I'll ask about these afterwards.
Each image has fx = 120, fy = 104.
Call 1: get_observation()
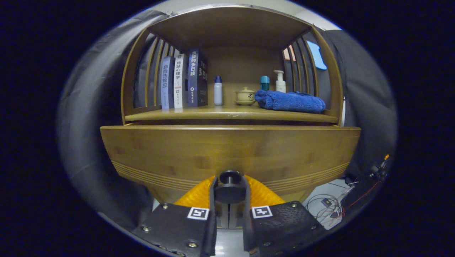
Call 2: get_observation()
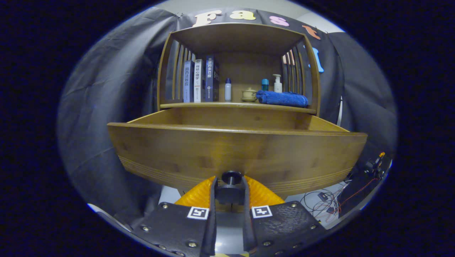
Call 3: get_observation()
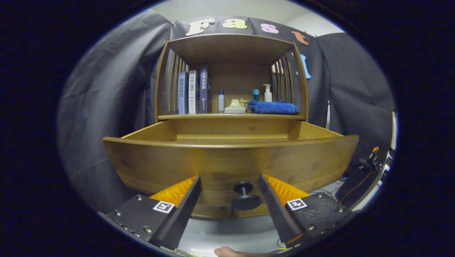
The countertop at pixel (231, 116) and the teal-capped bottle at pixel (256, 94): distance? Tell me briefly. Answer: I'd say 0.324 m.
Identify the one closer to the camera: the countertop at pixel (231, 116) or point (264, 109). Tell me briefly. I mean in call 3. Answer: Closer: the countertop at pixel (231, 116)
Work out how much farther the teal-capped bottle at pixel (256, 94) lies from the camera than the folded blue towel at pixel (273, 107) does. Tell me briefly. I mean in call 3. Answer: 0.180 m farther.
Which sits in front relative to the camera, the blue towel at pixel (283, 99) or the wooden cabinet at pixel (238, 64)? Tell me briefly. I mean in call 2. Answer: The blue towel is closer to the camera.
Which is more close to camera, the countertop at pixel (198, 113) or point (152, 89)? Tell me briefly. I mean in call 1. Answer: That would be the countertop at pixel (198, 113).
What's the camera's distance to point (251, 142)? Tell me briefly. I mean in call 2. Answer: It's 0.129 m away.
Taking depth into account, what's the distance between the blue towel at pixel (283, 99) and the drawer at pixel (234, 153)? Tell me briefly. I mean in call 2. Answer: Looks like 0.322 m.
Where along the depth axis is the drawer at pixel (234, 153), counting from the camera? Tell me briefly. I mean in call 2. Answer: The depth is 0.135 m.
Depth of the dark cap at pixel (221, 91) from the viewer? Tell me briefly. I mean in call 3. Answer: Around 0.594 m.
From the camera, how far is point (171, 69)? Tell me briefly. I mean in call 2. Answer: Its depth is about 0.647 m.
